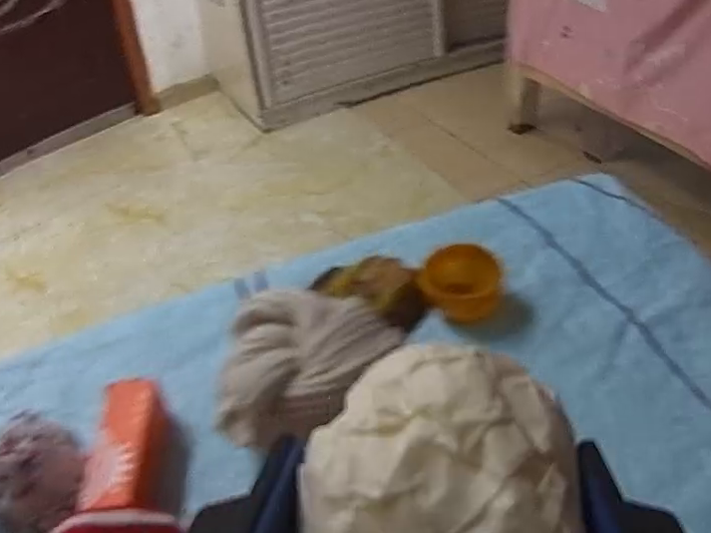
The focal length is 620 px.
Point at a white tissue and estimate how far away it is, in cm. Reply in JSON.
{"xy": [439, 507], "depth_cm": 8.7}
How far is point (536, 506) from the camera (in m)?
0.089
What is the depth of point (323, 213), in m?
1.710
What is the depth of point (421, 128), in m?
2.058
